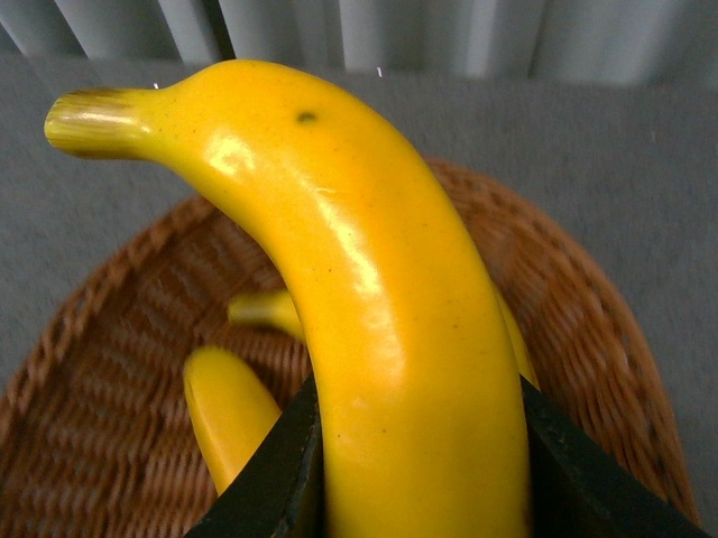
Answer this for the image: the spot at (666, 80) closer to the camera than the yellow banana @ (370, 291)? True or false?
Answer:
false
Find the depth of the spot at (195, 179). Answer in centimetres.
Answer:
9.2 centimetres
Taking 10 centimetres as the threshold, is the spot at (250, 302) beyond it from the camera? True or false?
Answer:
true
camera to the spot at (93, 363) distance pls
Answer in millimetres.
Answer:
206 millimetres
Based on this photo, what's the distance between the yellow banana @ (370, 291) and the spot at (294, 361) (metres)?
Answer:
0.177 metres
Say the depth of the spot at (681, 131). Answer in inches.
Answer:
13.6 inches
